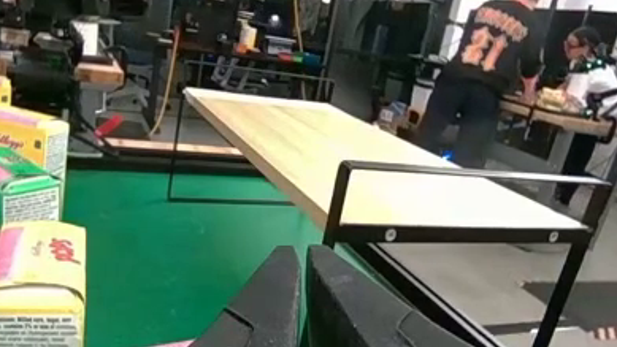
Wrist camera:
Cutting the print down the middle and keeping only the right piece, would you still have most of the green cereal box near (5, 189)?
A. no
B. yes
A
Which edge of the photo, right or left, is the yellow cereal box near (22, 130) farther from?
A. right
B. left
A
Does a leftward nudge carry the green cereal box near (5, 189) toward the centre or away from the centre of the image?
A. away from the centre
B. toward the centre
A
